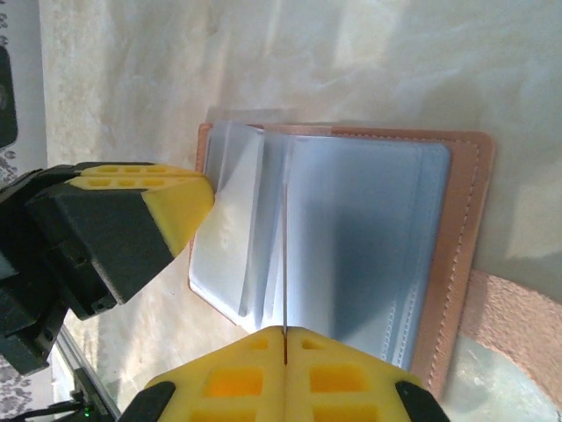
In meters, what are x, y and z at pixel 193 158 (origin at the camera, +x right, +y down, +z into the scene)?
(-0.056, -0.036, 0.221)

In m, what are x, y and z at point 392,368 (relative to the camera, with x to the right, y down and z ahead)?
(0.022, 0.031, 0.068)

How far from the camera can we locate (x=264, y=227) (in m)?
0.163

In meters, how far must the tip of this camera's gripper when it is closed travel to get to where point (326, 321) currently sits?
0.050

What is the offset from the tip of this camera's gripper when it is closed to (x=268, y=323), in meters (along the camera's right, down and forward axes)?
(-0.007, 0.017, 0.073)

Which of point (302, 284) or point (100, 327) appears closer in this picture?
point (302, 284)

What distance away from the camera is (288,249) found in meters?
0.152

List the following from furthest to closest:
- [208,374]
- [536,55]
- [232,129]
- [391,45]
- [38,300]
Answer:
1. [232,129]
2. [38,300]
3. [391,45]
4. [536,55]
5. [208,374]

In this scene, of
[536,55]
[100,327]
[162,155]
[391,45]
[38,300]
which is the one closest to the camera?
[536,55]

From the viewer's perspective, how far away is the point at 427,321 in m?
0.112

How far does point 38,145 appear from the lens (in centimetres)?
58.0

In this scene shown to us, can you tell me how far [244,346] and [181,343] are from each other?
0.196m

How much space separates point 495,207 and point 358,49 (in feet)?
0.244

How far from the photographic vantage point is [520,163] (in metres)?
0.095

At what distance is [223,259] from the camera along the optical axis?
7.31 inches

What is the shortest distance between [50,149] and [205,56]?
0.448 metres

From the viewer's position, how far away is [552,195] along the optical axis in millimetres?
90

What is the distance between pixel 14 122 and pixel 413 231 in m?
0.185

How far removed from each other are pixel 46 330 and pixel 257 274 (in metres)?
0.095

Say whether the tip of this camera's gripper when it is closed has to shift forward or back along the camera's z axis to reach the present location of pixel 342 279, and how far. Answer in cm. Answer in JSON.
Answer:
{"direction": "forward", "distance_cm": 4.0}

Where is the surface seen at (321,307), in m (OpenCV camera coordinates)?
(0.017, 0.038, 0.140)

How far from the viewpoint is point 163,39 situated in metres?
0.239

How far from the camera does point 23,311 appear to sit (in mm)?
131

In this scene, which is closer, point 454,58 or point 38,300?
point 454,58

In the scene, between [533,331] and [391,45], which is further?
[391,45]

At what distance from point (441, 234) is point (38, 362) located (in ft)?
0.535

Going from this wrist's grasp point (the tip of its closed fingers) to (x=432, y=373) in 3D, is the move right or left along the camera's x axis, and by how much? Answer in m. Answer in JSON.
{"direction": "right", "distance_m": 0.050}
